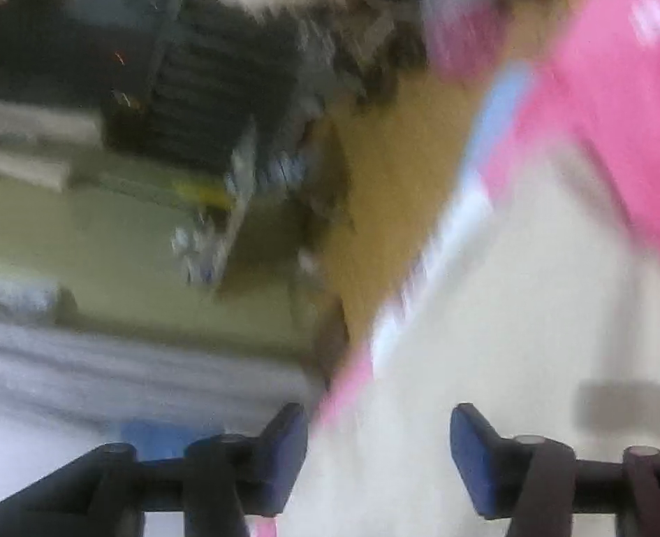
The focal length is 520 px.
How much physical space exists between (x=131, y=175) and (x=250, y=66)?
3.116ft

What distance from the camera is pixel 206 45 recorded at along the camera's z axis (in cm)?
278.6

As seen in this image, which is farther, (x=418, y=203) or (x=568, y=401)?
(x=418, y=203)

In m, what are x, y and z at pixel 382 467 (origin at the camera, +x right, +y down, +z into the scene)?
(0.037, 0.148, 0.368)

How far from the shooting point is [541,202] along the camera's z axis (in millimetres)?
262

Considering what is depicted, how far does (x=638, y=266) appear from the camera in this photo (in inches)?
8.12

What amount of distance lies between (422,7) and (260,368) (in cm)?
133.8

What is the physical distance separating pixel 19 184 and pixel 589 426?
262.1cm

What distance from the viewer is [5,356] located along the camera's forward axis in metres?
1.559

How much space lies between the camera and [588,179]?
243 millimetres

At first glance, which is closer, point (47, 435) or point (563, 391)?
point (563, 391)

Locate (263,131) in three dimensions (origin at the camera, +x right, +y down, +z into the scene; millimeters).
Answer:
(-419, -849, 3160)

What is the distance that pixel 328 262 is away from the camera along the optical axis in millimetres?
2274

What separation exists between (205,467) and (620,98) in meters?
0.269

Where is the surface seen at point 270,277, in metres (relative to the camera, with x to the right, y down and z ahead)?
(-0.273, 0.041, 2.392)

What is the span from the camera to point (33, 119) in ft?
7.897

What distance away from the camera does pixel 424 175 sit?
159.8cm

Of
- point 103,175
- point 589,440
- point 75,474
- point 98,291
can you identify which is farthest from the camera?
point 103,175

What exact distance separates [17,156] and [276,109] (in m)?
1.556

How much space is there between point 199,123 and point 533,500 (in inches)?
128.22

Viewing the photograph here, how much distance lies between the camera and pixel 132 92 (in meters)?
2.910

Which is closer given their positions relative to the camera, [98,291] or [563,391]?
[563,391]

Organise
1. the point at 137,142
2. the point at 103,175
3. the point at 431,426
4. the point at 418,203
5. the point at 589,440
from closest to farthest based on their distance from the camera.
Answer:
the point at 589,440, the point at 431,426, the point at 418,203, the point at 103,175, the point at 137,142
